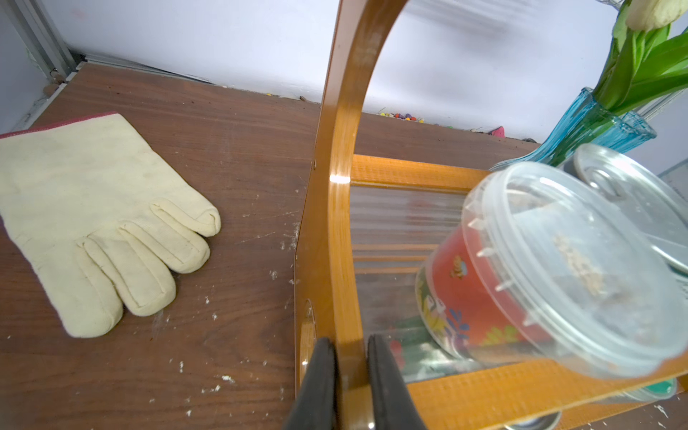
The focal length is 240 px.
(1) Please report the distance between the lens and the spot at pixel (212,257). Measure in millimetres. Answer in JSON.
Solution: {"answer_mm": 259}
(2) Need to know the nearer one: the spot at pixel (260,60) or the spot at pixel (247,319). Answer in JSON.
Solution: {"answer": "spot at pixel (247,319)"}
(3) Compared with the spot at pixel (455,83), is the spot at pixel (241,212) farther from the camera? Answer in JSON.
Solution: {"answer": false}
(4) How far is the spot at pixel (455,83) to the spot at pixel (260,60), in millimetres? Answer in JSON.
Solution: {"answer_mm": 386}
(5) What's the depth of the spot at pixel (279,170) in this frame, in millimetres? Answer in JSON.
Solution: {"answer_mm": 348}
